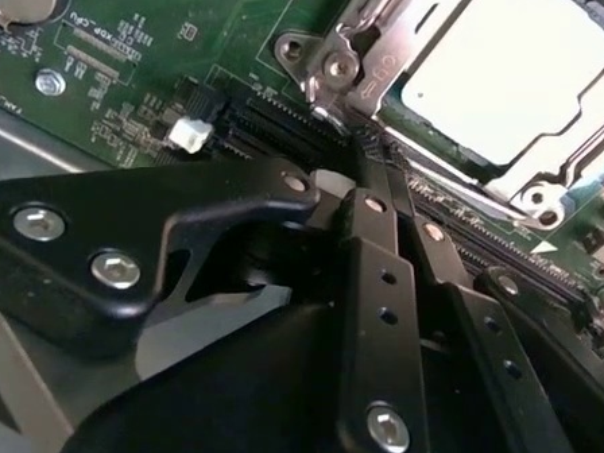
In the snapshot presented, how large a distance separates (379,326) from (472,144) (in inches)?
3.21

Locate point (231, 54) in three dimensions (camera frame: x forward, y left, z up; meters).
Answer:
(0.143, 0.019, 0.046)

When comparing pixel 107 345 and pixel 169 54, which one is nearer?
pixel 107 345

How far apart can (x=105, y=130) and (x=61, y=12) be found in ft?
0.114

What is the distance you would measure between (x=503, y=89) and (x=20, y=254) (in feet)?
0.377

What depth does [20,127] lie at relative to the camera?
0.522 feet

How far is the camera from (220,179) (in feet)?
0.329

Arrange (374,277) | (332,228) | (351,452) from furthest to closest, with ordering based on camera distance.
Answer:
1. (332,228)
2. (374,277)
3. (351,452)

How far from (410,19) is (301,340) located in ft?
0.281

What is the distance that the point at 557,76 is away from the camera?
0.130m

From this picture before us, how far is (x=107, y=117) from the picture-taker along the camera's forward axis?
15.7 centimetres

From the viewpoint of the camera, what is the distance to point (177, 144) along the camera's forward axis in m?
0.147

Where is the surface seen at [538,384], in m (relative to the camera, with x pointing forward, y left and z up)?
(0.083, -0.037, -0.025)

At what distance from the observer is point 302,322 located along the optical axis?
0.084 metres

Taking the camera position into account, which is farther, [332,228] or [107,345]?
[332,228]

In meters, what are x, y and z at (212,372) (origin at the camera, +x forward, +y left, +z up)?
(0.069, 0.011, -0.018)

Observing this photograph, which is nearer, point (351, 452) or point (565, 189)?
point (351, 452)

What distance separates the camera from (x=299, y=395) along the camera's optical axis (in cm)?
7.1

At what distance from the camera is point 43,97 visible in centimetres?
15.5

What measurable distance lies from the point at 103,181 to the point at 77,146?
8.8 cm

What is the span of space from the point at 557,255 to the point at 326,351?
125 mm

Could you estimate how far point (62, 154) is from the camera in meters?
0.162

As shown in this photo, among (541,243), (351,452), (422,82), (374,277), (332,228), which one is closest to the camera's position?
(351,452)
